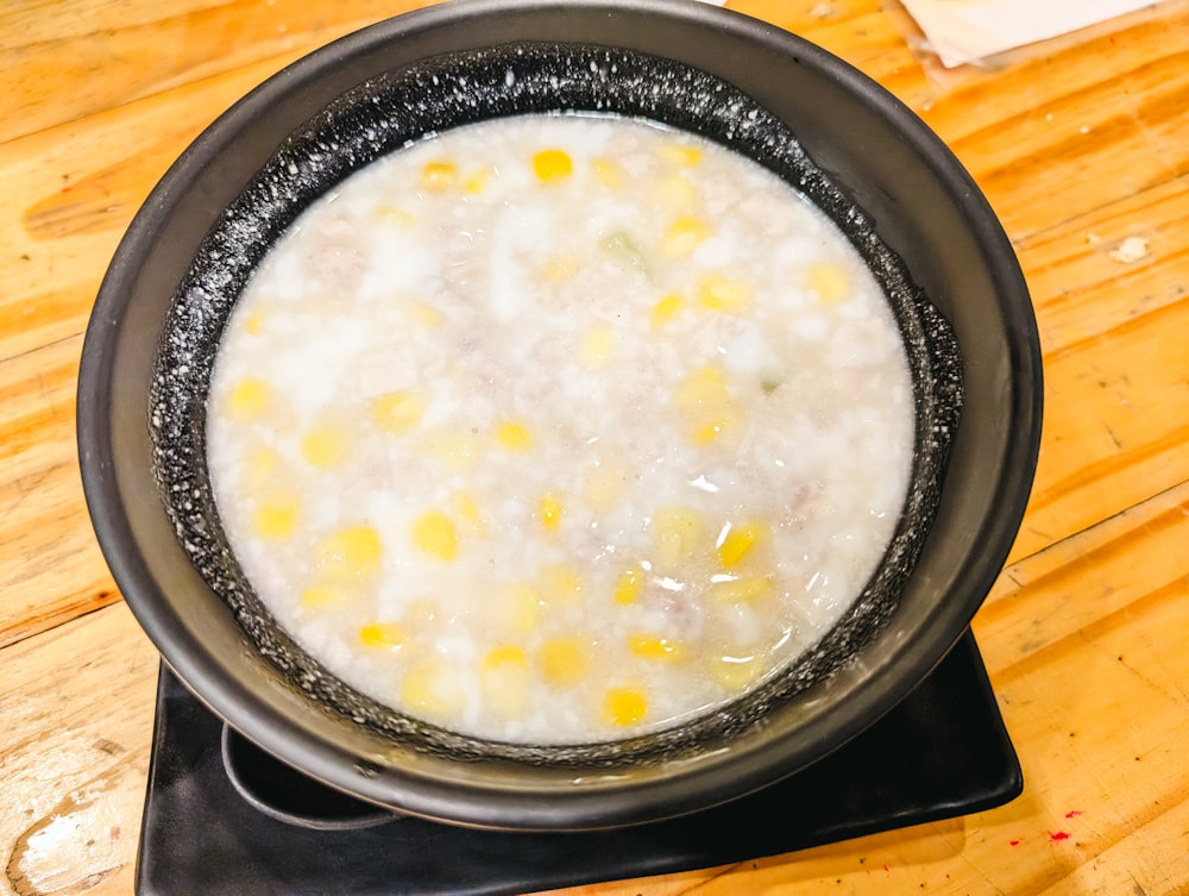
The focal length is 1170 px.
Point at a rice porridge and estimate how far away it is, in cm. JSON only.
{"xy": [559, 430], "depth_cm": 21.4}
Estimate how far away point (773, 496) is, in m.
0.208
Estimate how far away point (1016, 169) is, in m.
0.255
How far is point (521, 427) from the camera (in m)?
0.214
